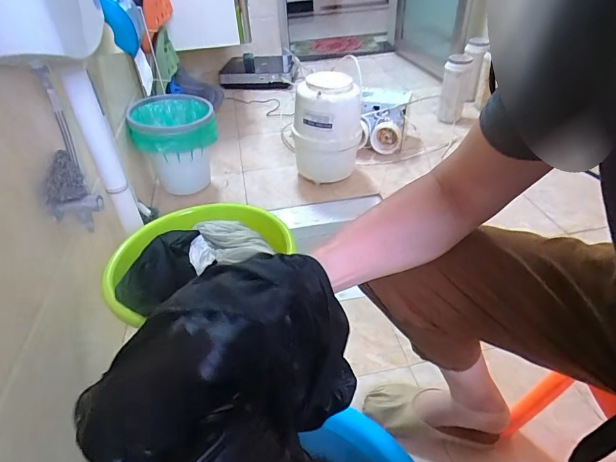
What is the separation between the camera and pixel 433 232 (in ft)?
1.31

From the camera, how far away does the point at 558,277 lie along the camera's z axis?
437 mm

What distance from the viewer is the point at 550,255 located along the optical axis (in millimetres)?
443

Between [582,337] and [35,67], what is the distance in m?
0.82

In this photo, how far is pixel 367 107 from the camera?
1.46 meters

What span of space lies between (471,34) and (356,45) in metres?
1.02

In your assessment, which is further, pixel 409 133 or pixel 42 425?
pixel 409 133

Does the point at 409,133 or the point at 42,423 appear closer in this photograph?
the point at 42,423

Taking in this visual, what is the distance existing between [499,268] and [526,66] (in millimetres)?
221

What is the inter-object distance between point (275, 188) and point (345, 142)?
11.93 inches

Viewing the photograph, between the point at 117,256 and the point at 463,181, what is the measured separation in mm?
563

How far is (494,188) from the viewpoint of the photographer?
15.03 inches

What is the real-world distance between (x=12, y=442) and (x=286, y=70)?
1.97m

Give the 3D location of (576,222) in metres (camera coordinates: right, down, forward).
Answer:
(0.778, -0.025, 1.124)

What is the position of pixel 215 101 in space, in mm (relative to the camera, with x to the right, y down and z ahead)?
(-419, -590, 1765)

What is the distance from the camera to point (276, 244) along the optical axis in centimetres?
80.5

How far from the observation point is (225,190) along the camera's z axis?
137.7 cm

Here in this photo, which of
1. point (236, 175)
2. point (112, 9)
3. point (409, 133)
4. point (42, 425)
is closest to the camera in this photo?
point (42, 425)

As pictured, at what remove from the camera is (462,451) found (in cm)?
68.6

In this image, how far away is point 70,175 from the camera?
689mm

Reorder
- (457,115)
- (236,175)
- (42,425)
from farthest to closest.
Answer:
(457,115)
(236,175)
(42,425)

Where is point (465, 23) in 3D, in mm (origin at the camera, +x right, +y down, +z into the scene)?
(719, -949, 1771)

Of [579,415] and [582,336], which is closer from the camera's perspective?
[582,336]
